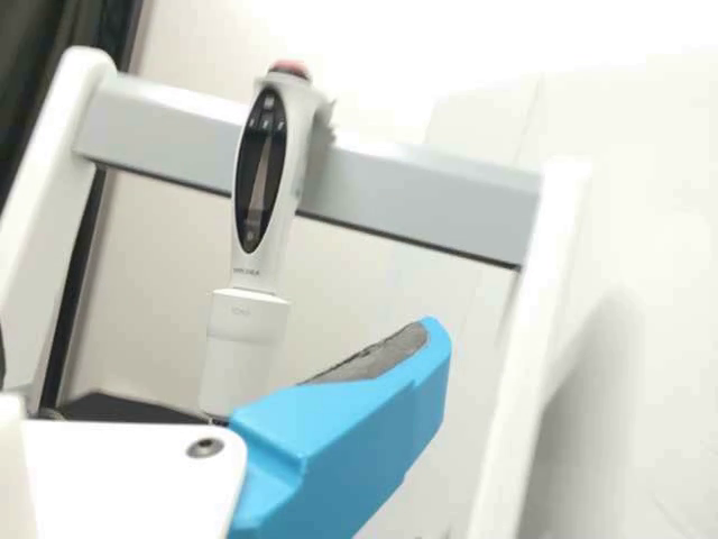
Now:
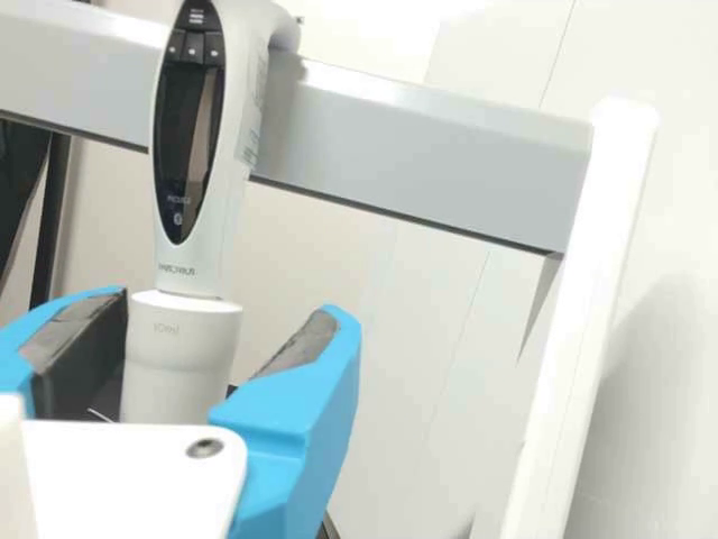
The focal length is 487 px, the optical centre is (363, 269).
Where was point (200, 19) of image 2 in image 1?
[271, 104]
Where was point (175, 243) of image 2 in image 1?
[247, 252]
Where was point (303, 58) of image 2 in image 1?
[333, 129]
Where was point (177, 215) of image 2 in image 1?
[250, 233]
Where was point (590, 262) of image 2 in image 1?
[544, 272]
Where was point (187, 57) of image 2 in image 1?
[261, 129]
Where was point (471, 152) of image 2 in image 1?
[456, 193]
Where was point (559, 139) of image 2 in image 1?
[519, 185]
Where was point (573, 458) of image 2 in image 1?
[535, 417]
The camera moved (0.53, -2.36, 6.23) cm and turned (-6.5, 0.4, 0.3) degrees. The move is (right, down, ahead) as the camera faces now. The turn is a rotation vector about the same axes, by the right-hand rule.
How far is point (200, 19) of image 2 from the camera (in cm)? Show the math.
Same point in image 1: (271, 104)
Lens distortion: small
With the camera's turn undone = (271, 104) rotated by (6.5, -0.4, -0.3) degrees = (262, 40)
Parallax in x = 262 - 200 = 62 px
Pixels from centre = 262 - 363 = -101 px
Depth = (focal length * move right - pixels from centre * move ahead) / parallax = (487 * 0.53 - (-101) * 6.23) / 62 = (258.11 - (-629.23)) / 62 = 887.34 / 62 = 14.3 cm
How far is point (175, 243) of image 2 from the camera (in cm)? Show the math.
Same point in image 1: (247, 252)
Lens distortion: small
With the camera's turn undone = (247, 252) rotated by (6.5, -0.4, -0.3) degrees = (242, 197)
Parallax in x = 242 - 175 = 67 px
Pixels from centre = 242 - 363 = -121 px
Depth = (focal length * move right - pixels from centre * move ahead) / parallax = (487 * 0.53 - (-121) * 6.23) / 67 = (258.11 - (-753.83)) / 67 = 1011.94 / 67 = 15.1 cm
